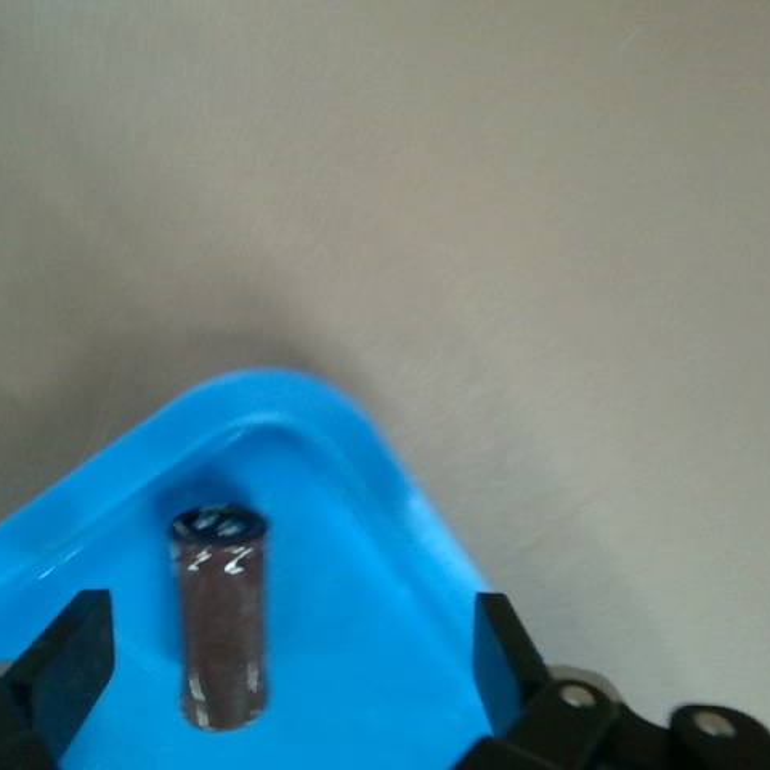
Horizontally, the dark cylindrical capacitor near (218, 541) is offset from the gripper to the left.
